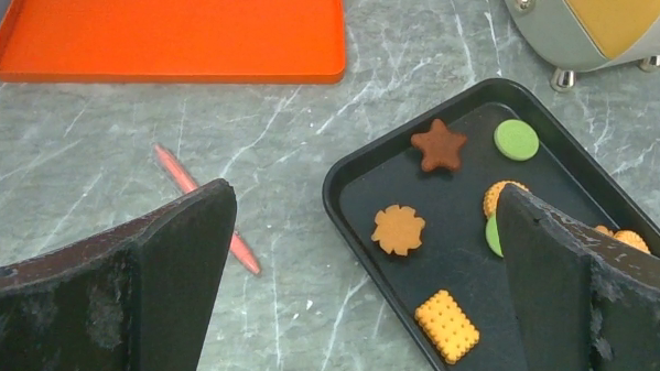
Query: Which of the two, the baking tray seen at 149,3 or the green round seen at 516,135, is physically smaller?
Result: The green round
Query: Assuming the baking tray seen at 149,3 stays put, should the green round be carried down or up in the picture to reach it?
Result: Up
Query: Find the green round in the image. Is the baking tray seen at 149,3 to the right or left of it?
Result: Left
